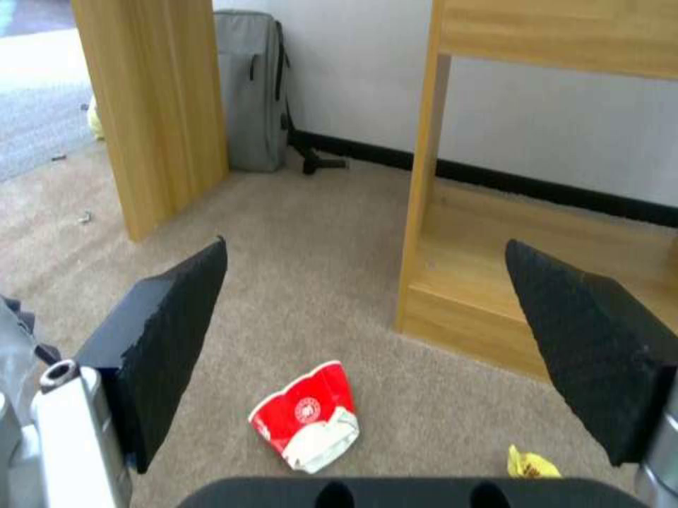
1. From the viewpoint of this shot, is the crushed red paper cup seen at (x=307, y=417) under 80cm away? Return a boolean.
true
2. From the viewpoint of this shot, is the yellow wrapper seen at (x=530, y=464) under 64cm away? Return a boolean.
true
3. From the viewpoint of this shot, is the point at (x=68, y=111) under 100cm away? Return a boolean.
false
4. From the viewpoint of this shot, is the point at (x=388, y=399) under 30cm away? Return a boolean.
false
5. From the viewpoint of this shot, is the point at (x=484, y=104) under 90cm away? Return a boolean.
false
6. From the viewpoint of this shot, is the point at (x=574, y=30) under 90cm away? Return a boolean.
true
